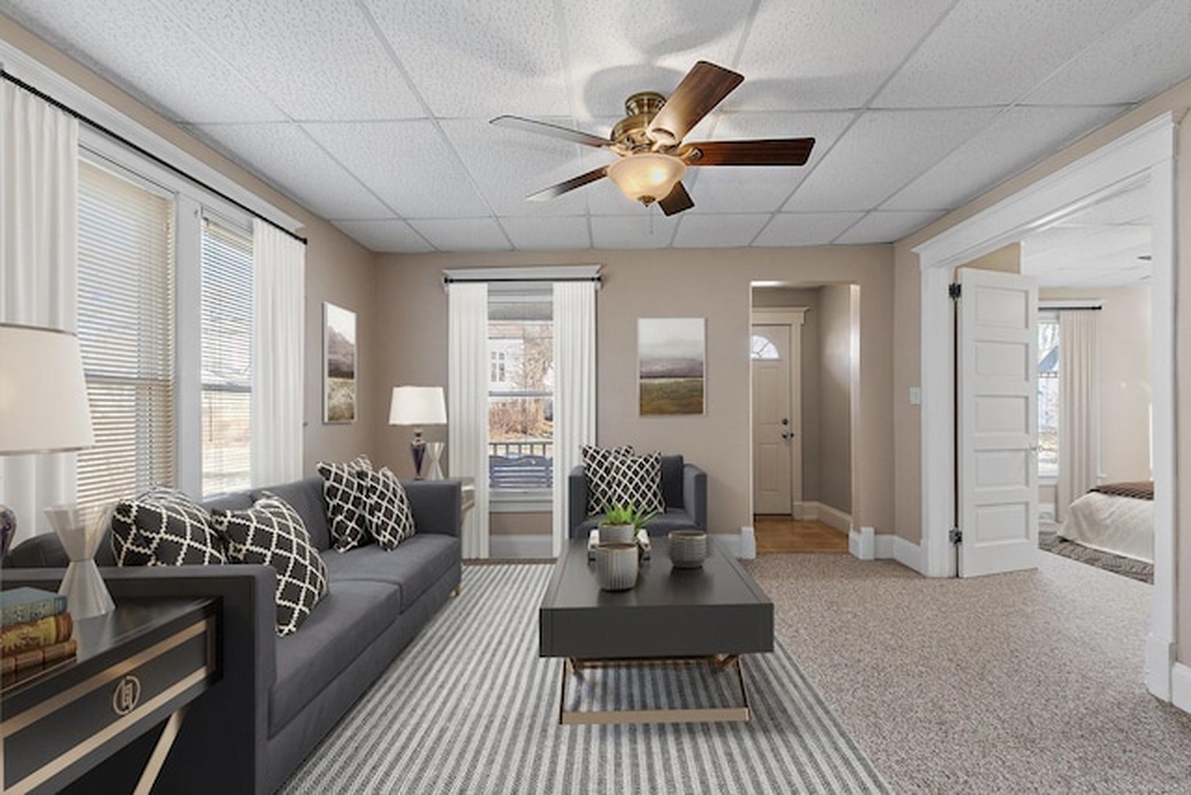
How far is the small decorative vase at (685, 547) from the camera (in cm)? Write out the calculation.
Edge pixels: (668, 549), (708, 549)
Actual span ≈ 18.8 cm
Apparent span = 708 - 668 = 40 px
Focal length ≈ 610 px
Distance = focal length × actual span / apparent span = 610 × 18.8 / 40 = 286.7 cm
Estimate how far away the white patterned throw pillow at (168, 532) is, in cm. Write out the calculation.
Edge pixels: (111, 543), (221, 543)
Actual span ≈ 35.9 cm
Apparent span = 221 - 111 = 110 px
Distance = focal length × actual span / apparent span = 610 × 35.9 / 110 = 199.1 cm
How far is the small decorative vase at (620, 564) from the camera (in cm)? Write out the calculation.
Edge pixels: (617, 543), (617, 592)
Actual span ≈ 20.1 cm
Apparent span = 592 - 543 = 49 px
Distance = focal length × actual span / apparent span = 610 × 20.1 / 49 = 250.2 cm
